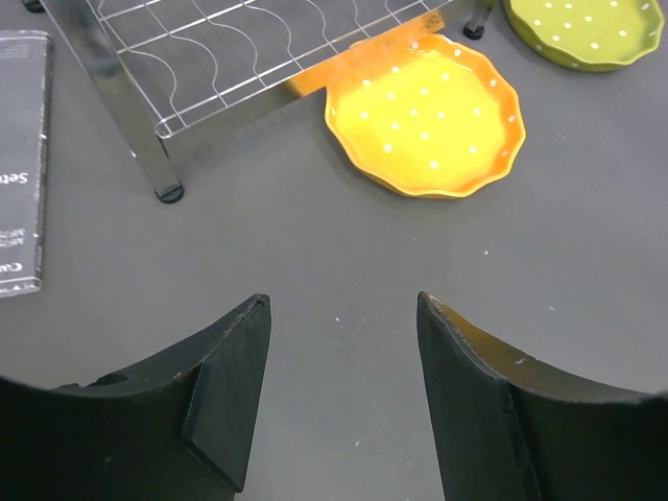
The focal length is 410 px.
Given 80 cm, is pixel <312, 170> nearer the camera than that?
yes
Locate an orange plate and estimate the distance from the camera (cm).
<427, 120>, 40 cm
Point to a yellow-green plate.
<585, 26>
